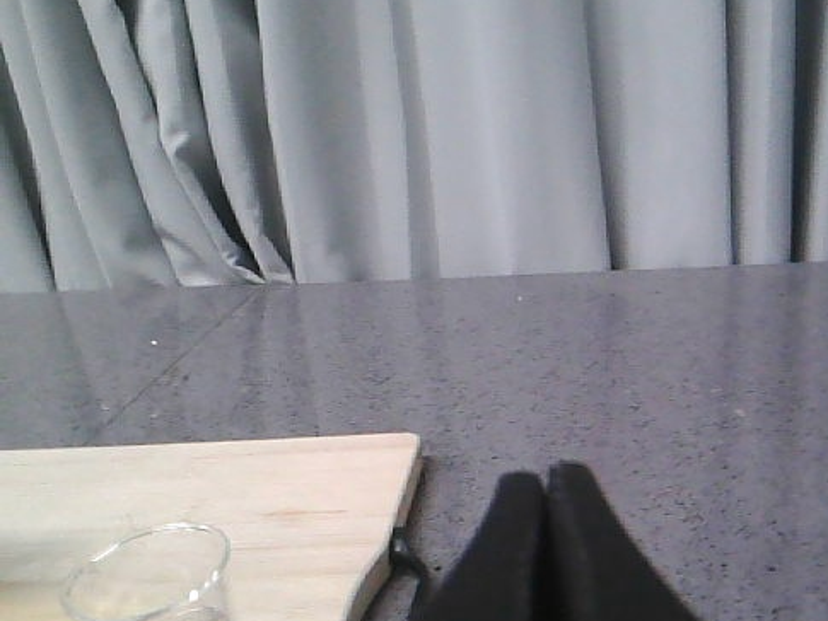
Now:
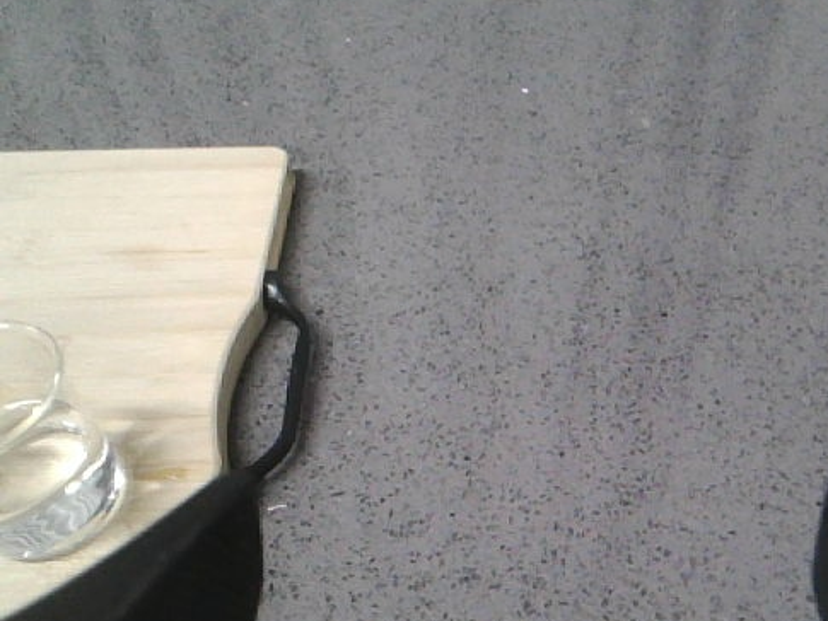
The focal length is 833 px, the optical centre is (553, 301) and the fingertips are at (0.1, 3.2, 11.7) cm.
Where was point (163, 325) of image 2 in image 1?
[301, 569]
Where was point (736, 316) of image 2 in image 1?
out of view
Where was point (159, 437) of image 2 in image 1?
out of view
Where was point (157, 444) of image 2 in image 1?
out of view
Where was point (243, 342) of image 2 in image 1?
[368, 588]
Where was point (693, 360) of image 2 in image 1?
[805, 610]
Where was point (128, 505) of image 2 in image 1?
out of view
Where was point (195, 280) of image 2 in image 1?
[332, 534]
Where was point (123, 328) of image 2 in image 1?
[266, 573]
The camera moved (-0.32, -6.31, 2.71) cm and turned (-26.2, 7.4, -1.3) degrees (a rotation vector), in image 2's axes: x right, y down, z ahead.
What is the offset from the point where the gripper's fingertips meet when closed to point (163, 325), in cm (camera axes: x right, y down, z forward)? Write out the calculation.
Same point in image 1: (301, 569)
Lens distortion: small
With the camera's turn undone = (301, 569) rotated by (26.2, -7.4, 1.3) degrees = (187, 174)
Shift in y = 174 − 325 = -151 px
Pixels from centre = 174 − 301 = -127 px
Depth = (focal length × move down − pixels from centre × move ahead) / shift = (833 × (-6.31) − (-127) × 2.71) / (-151) = (-5256.23 − (-344.17)) / (-151) = -4912.06 / (-151) = 32.5 cm
Right of the camera ≈ -15.1 cm
Down from the camera ≈ 0.9 cm
Offset = (right, down, depth) − fingertips = (-15.1, 0.9, 32.5) − (0.1, 3.2, 11.7) = (-15.2, -2.3, 20.8) cm
Between the fingers? no
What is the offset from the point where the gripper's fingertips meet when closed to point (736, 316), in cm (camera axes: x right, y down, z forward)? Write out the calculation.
Same point in image 1: out of view, so can't triangulate
Depth by eye ≈ 35.9 cm
Right of the camera = (x − centre x) × depth / focal length = (736 − 553) × 35.9 / 833 = 7.9 cm
Down from the camera = (y − centre y) × depth / focal length = (316 − 301) × 35.9 / 833 = 0.6 cm
Offset = (right, down, depth) − fingertips = (7.9, 0.6, 35.9) − (0.1, 3.2, 11.7) = (7.8, -2.6, 24.2) cm
Between the fingers? no
